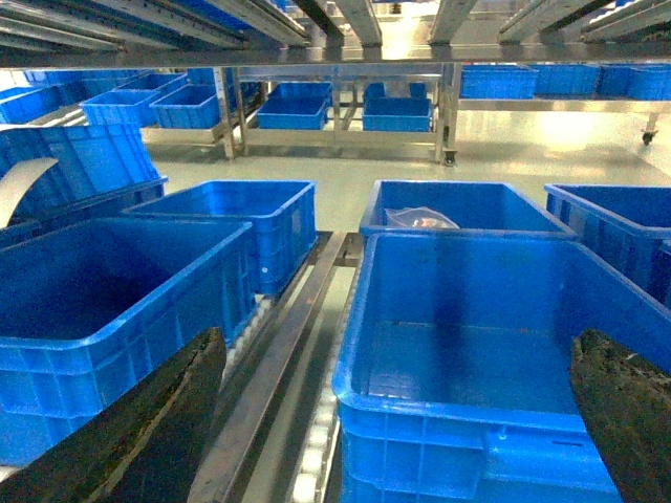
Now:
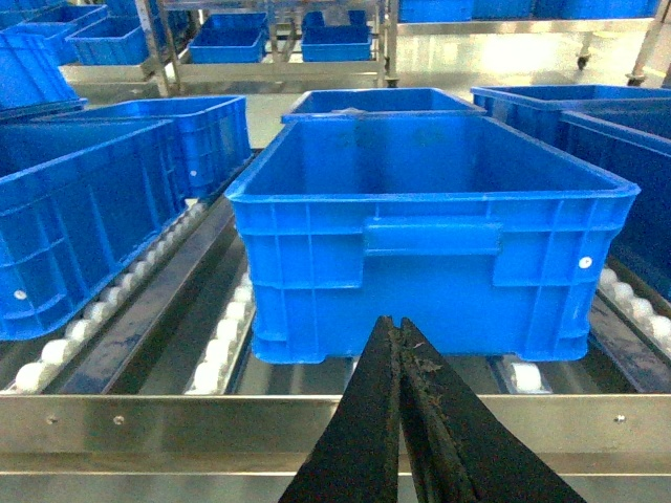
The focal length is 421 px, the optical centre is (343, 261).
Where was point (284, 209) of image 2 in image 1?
[399, 418]
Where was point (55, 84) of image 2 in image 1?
[142, 165]
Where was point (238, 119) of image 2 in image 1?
[307, 206]
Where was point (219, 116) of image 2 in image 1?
[292, 210]
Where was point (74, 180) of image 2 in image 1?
[165, 312]
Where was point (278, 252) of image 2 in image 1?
[385, 455]
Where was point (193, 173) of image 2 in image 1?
[264, 270]
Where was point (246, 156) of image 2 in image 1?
[312, 240]
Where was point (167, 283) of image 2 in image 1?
[242, 420]
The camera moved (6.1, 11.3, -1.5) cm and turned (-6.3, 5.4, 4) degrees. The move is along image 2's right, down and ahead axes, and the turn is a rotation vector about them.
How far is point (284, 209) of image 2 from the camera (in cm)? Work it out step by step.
Same point in image 1: (399, 418)
Lens distortion: small
With the camera's turn undone = (399, 418) rotated by (6.3, -5.4, -4) degrees = (367, 363)
Parallax in y = 363 - 209 = 154 px
Pixels from centre = 363 - 261 = 102 px
Depth = (focal length × move down - pixels from centre × move ahead) / parallax = (421 × 11.3 - 102 × (-1.5)) / 154 = (4757.3 - (-153)) / 154 = 4910.3 / 154 = 31.9 cm
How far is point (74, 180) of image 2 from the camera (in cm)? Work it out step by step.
Same point in image 1: (165, 312)
Lens distortion: small
With the camera's turn undone = (165, 312) rotated by (6.3, -5.4, -4) degrees = (121, 281)
Parallax in y = 281 - 180 = 101 px
Pixels from centre = 281 - 261 = 20 px
Depth = (focal length × move down - pixels from centre × move ahead) / parallax = (421 × 11.3 - 20 × (-1.5)) / 101 = (4757.3 - (-30)) / 101 = 4787.3 / 101 = 47.4 cm
